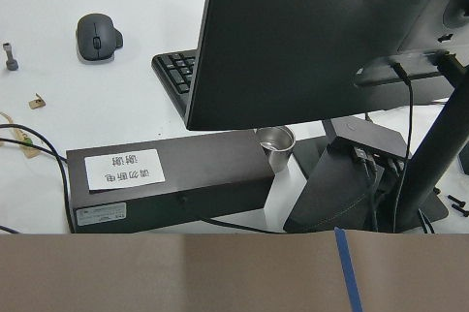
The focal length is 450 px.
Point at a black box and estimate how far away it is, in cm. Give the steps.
Pixel: (219, 173)
Edges: (70, 195), (271, 171)
Size in pixels = √((271 − 70)² + (195 − 171)²) = 202 px
True size ≈ 22.4 cm
Depth = focal length × true size / size in pixels = 450 × 22.4 / 202 = 49.9 cm
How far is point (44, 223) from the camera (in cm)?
51.0
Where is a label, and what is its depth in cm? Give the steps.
Pixel: (133, 169)
Edges: (86, 175), (160, 165)
Size in pixels = √((160 − 86)² + (175 − 165)²) = 75 px
True size ≈ 8.0 cm
Depth = focal length × true size / size in pixels = 450 × 8.0 / 75 = 48.0 cm
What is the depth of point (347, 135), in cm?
60.7
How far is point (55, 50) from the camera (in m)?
0.71
